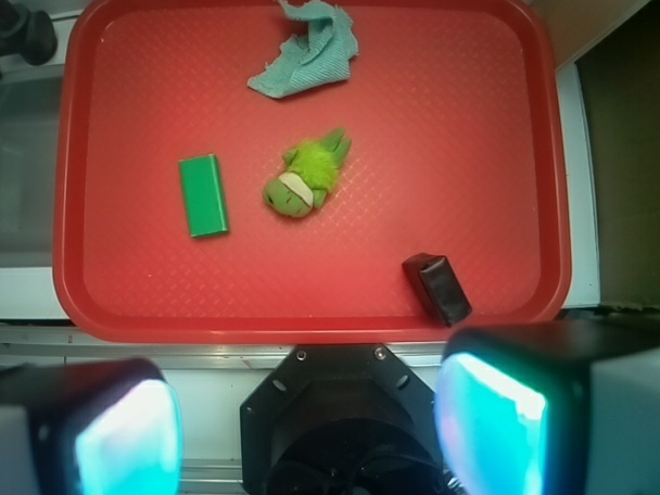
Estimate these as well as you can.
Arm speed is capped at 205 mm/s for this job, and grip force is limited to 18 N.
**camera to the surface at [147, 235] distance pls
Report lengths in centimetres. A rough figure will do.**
roughly 29 centimetres

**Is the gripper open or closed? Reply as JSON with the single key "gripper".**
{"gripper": "open"}

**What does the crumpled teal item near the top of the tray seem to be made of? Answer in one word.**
Fabric

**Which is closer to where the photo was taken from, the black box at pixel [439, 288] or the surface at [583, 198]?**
the black box at pixel [439, 288]

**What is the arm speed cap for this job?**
205 mm/s

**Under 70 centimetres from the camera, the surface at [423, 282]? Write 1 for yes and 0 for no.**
1

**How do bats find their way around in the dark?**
Many bats use echolocation, making high-pitched calls and listening for the echoes.

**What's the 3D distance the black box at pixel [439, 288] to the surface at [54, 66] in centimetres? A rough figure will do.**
roughly 39 centimetres

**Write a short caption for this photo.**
A red tray seen from above holds a few small objects, with a robot gripper at the bottom of the view.

